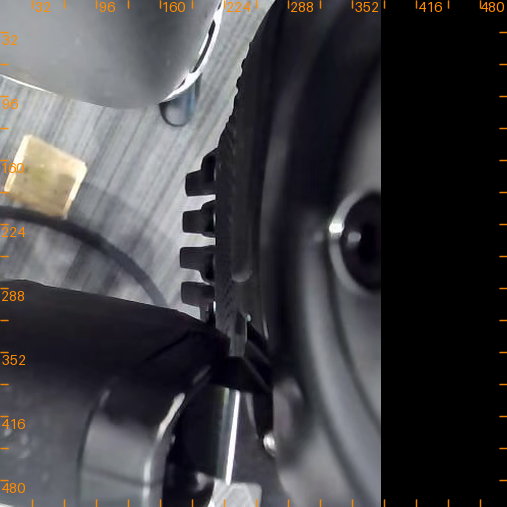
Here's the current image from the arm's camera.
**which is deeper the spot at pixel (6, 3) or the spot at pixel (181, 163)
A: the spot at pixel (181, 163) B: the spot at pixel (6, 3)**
A: the spot at pixel (181, 163)

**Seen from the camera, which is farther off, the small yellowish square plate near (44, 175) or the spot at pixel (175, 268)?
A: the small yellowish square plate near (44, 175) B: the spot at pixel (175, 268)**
B: the spot at pixel (175, 268)

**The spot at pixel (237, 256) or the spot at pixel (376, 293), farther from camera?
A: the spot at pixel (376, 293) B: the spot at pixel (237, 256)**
B: the spot at pixel (237, 256)

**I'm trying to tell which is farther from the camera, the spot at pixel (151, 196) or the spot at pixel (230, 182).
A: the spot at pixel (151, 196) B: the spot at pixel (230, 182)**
A: the spot at pixel (151, 196)

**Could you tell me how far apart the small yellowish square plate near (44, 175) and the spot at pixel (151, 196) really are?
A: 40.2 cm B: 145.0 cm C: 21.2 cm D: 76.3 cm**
C: 21.2 cm

